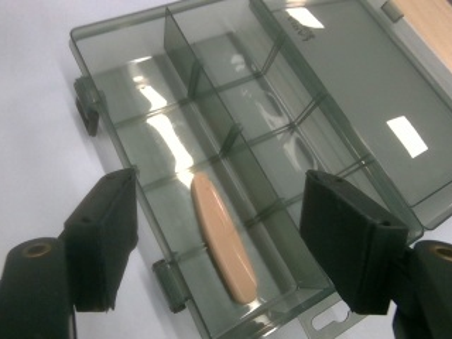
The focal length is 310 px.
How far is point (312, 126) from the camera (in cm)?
21.3
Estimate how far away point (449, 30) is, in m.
0.31
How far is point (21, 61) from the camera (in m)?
0.22
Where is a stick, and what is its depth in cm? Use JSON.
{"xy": [225, 235], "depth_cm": 18.0}
